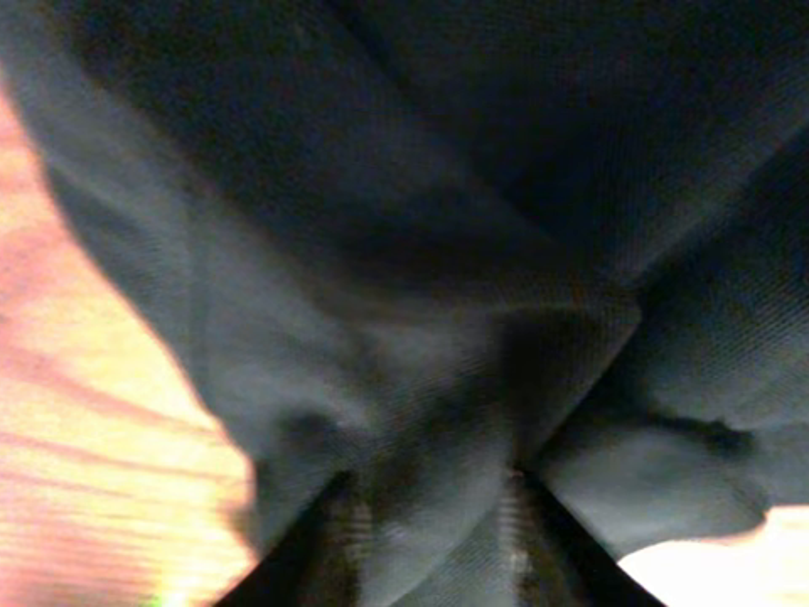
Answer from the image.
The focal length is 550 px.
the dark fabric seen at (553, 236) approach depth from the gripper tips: 26 mm.
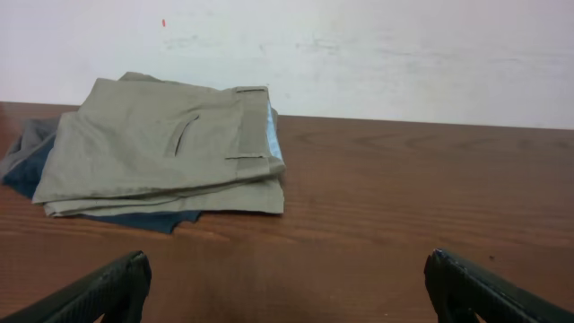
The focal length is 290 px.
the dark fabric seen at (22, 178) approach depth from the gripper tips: 244 mm.
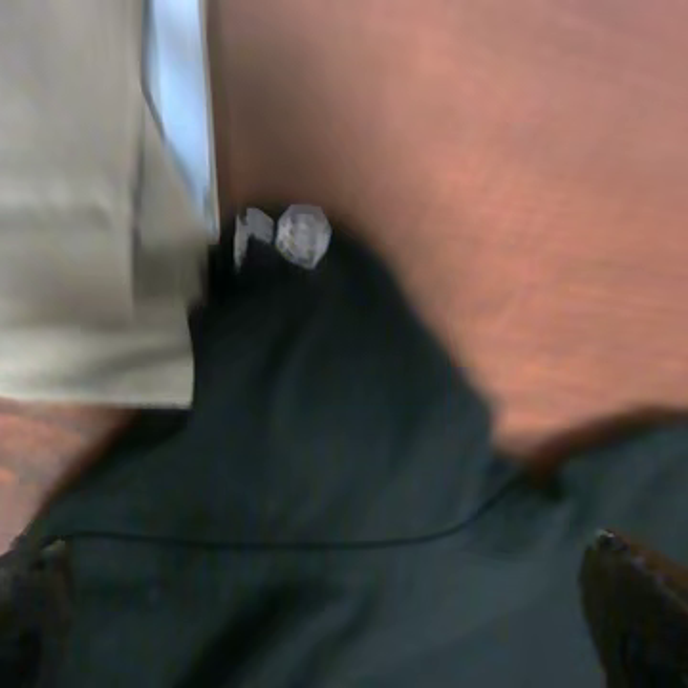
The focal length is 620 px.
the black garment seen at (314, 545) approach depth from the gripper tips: 87 mm.
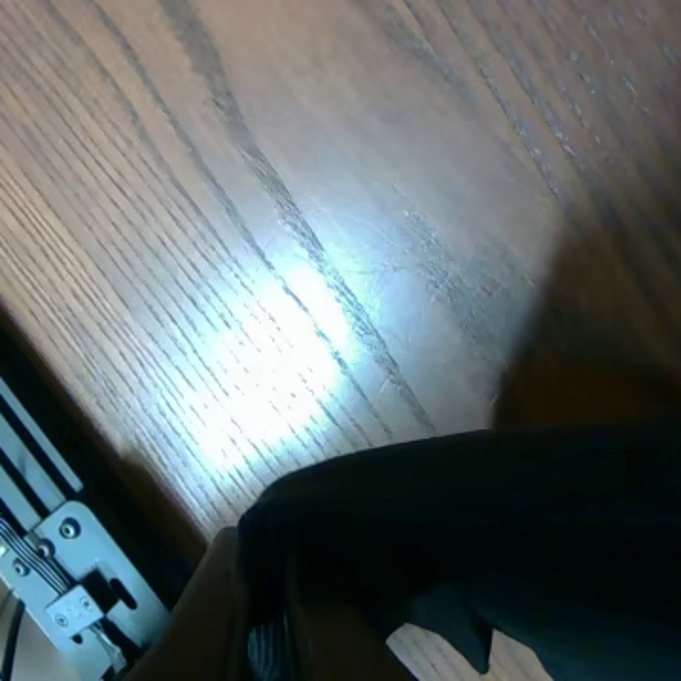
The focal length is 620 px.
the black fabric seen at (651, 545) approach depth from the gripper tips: 68 mm.
